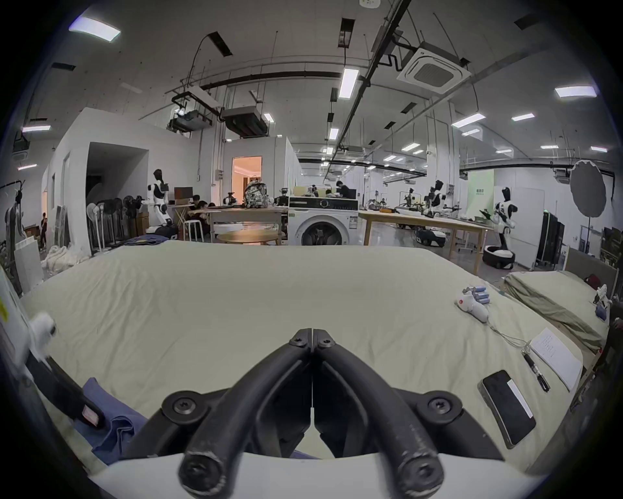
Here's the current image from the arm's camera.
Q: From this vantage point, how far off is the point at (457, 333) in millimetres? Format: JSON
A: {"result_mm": 313}
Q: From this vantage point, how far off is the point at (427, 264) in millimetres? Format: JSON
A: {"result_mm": 780}
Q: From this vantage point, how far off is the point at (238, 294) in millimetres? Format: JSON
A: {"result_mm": 485}
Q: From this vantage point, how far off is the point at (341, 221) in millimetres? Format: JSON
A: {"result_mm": 1493}
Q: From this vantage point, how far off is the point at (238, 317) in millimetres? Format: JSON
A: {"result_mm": 389}
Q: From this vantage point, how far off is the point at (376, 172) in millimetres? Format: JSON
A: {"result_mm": 7559}
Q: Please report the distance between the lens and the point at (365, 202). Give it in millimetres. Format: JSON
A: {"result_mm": 7920}
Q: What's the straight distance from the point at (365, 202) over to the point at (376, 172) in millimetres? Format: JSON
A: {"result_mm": 1539}
